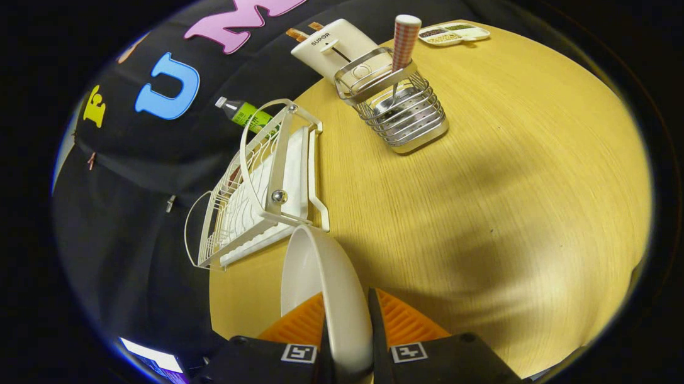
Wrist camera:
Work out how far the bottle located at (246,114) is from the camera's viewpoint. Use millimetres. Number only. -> 422
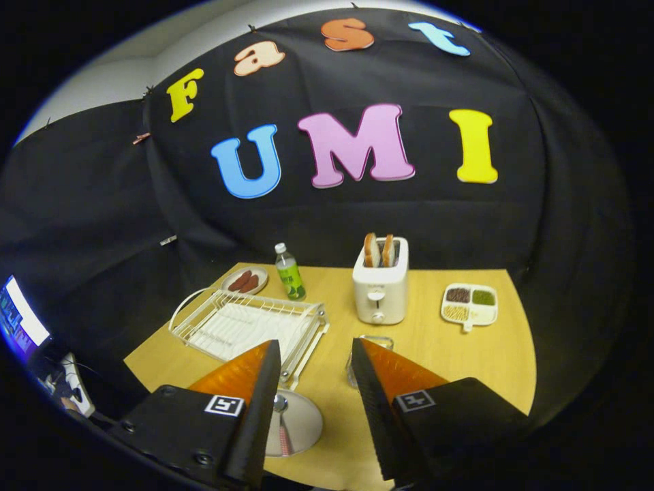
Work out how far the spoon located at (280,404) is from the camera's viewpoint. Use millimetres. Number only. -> 322
